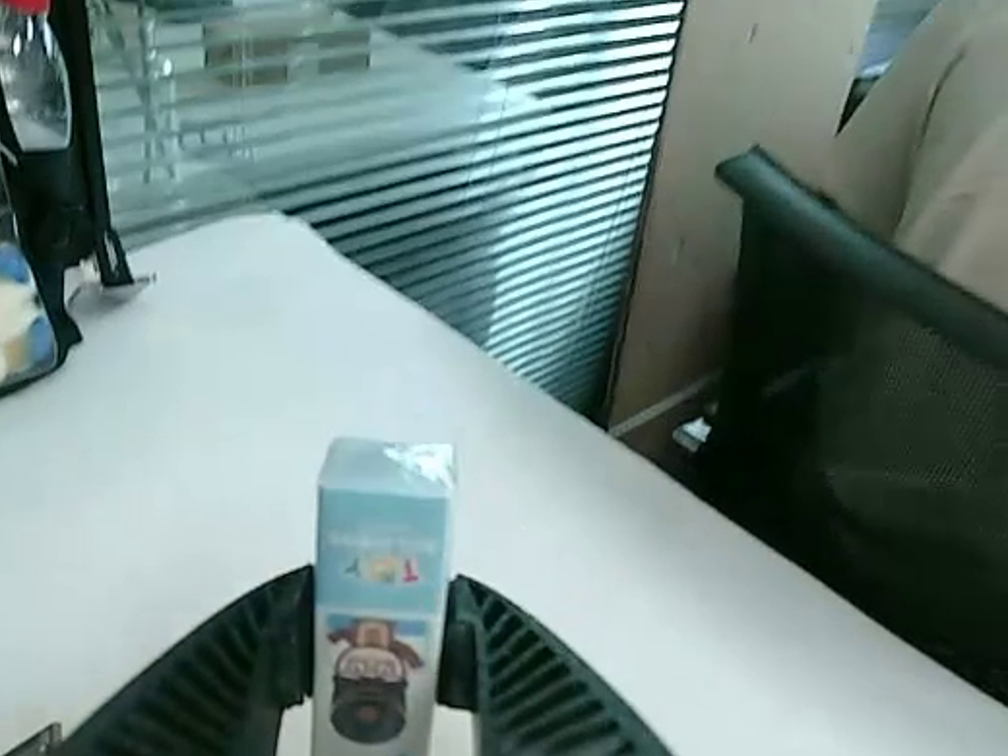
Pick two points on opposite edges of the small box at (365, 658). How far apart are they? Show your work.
Real size: about 1.8 cm
Endpoints: (314, 655), (438, 663)
Size in the image = sqrt((438 - 314)^2 + (663 - 655)^2) = 124 px
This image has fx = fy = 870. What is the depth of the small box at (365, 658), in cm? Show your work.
Depth = focal length * real size / size in the image = 870 * 1.8 / 124 = 12.6 cm
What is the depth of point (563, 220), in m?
1.15
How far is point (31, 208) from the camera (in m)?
0.57
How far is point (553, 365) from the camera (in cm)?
130.4
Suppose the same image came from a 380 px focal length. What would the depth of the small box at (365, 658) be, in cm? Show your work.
Depth = focal length * real size / size in the image = 380 * 1.8 / 124 = 5.5 cm
